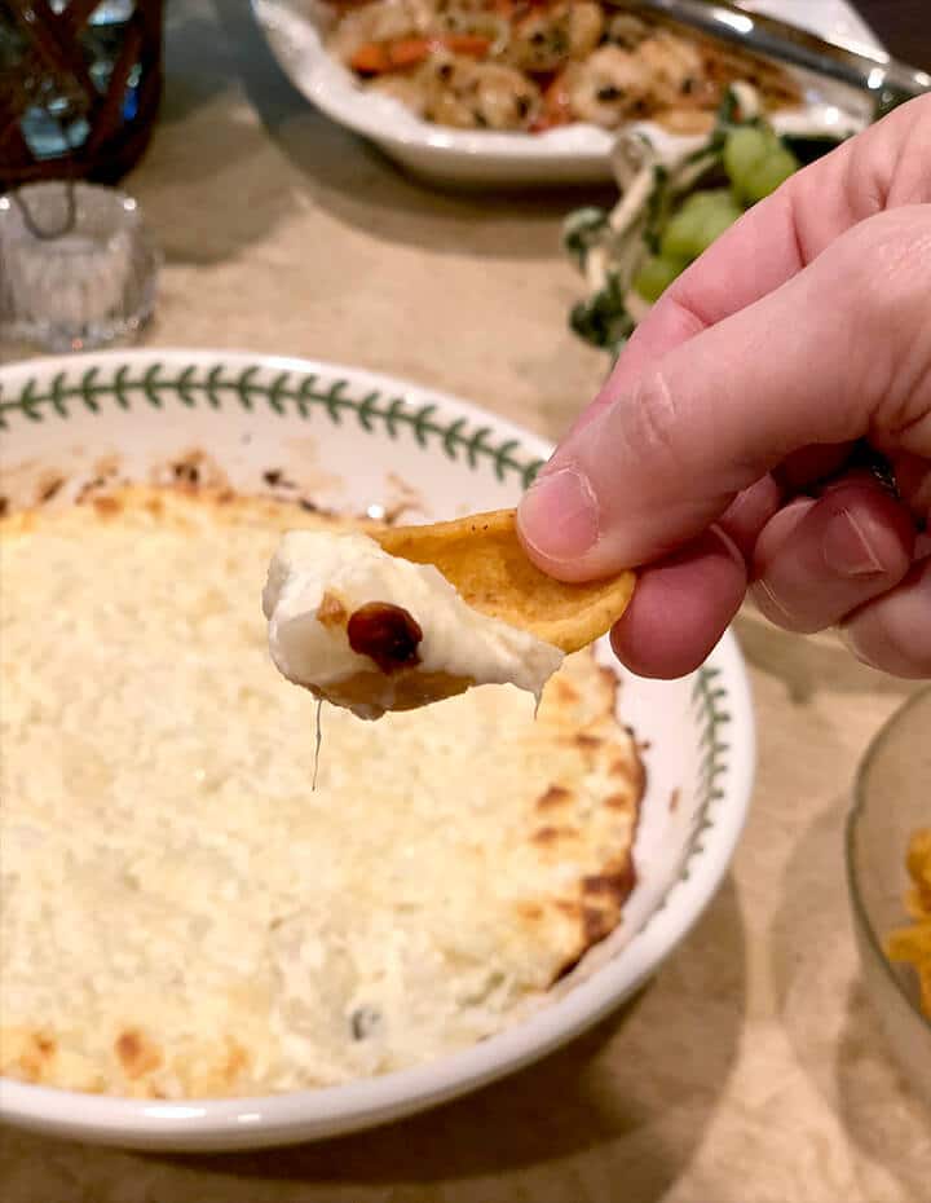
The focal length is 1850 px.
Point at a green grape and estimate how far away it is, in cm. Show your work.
Pixel: (697, 228)
Opposite edges: (661, 251), (736, 203)
Size in the image = √((736 - 661)² + (251 - 203)²) = 89 px
Actual size ≈ 2.4 cm
Depth = focal length × actual size / size in the image = 1850 × 2.4 / 89 = 49.9 cm
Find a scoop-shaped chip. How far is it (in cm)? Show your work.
Pixel: (512, 577)
Opposite edges: (378, 531), (613, 624)
Size in the image = √((613 - 378)² + (624 - 531)²) = 253 px
Actual size ≈ 4.3 cm
Depth = focal length × actual size / size in the image = 1850 × 4.3 / 253 = 31.4 cm
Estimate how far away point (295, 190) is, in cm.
64.1
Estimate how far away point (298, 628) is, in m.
0.285
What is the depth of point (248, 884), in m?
0.357
